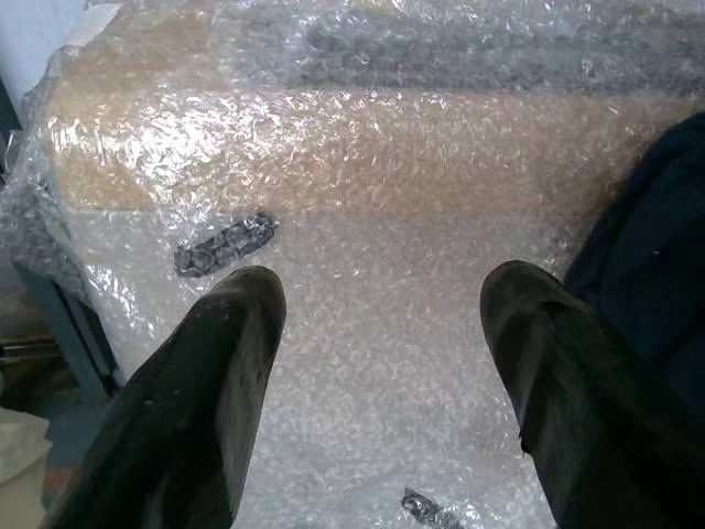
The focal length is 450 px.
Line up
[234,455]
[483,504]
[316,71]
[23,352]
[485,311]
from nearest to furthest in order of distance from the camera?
[234,455] → [485,311] → [316,71] → [483,504] → [23,352]

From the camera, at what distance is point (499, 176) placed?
0.666 ft

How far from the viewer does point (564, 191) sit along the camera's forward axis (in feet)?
0.683

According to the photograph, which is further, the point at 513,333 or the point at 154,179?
the point at 154,179

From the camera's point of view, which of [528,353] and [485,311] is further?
[485,311]

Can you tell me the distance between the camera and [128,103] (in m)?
0.191

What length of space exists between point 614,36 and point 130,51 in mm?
215

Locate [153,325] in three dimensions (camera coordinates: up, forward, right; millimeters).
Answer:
(-34, 242, -111)

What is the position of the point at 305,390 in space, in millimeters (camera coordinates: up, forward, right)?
(-74, 259, -30)

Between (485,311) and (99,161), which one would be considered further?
(99,161)

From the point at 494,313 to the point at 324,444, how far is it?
216 millimetres

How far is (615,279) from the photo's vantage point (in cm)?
21.7

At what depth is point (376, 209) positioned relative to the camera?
212mm

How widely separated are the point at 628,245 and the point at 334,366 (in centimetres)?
16.1

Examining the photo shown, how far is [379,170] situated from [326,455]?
185 millimetres

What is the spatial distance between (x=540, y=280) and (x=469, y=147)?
0.410ft

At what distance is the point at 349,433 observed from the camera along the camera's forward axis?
0.274 m

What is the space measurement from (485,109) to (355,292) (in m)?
0.107

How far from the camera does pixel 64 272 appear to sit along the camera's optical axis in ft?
0.866

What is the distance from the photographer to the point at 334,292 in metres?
0.232

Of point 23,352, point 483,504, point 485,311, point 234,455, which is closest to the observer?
point 234,455

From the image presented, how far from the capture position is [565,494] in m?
0.067

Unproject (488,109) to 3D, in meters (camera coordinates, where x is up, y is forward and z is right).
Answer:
(0.066, 0.192, 0.057)
